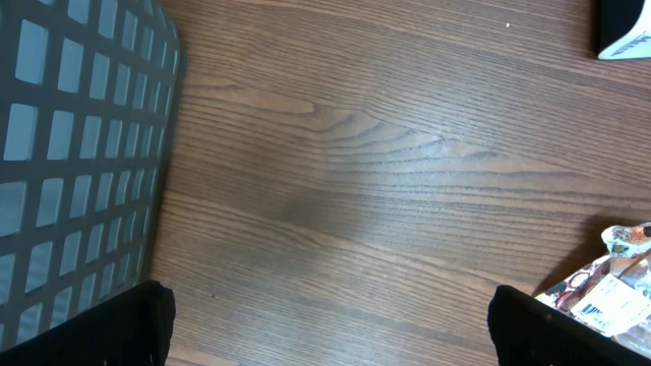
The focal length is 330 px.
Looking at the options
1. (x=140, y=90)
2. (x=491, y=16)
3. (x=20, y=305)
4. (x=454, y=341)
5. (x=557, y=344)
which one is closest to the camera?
(x=557, y=344)

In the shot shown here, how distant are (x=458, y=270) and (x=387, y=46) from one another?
23.5 centimetres

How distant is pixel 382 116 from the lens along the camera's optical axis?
32.7cm

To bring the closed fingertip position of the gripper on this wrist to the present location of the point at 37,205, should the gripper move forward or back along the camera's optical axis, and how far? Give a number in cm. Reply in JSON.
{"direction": "forward", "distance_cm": 7.3}

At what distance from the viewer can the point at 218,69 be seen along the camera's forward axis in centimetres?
33.1

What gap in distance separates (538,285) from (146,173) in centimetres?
39.0

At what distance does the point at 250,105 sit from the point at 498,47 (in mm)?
249

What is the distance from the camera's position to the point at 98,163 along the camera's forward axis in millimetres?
213

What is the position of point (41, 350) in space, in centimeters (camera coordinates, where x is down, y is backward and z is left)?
(2.9, -5.7, 5.0)

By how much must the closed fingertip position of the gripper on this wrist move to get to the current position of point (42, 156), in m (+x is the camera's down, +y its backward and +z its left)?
(-0.048, -0.071, 0.144)

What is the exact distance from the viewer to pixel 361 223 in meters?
0.34

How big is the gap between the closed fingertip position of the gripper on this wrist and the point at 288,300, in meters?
0.27

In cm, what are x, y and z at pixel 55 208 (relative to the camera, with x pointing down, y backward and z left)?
(1.4, -18.2, 15.1)

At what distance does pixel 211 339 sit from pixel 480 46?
0.41 meters

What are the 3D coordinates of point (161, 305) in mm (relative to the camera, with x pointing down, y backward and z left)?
(35, -95, 48)

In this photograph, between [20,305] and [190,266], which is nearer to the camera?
[20,305]

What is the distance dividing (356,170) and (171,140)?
18.9 cm

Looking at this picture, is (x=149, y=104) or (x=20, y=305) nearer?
(x=20, y=305)

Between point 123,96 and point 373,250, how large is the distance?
25.4cm

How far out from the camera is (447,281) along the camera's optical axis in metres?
0.34

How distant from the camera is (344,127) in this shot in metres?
0.33

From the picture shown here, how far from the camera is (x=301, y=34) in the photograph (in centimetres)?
32.5

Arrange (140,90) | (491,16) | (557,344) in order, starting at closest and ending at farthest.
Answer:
(557,344) < (140,90) < (491,16)

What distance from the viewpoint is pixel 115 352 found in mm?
74

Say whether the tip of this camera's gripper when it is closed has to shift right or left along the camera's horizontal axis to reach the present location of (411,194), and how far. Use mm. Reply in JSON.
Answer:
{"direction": "right", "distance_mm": 85}

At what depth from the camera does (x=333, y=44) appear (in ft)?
1.06

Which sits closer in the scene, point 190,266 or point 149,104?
point 149,104
